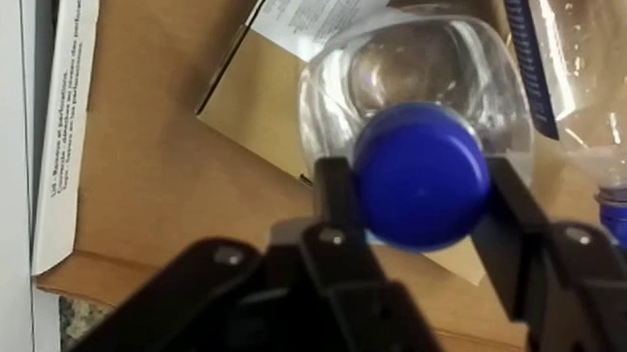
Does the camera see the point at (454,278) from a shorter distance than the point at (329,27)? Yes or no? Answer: no
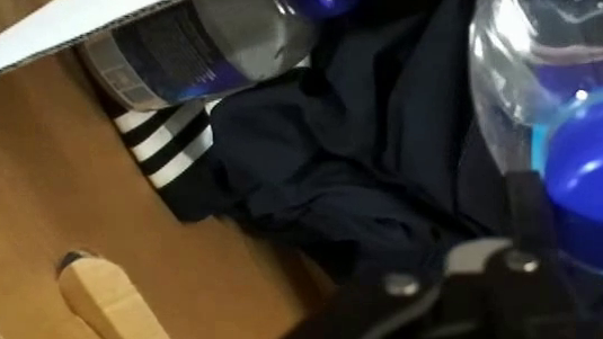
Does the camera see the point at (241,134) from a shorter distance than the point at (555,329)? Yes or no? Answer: no
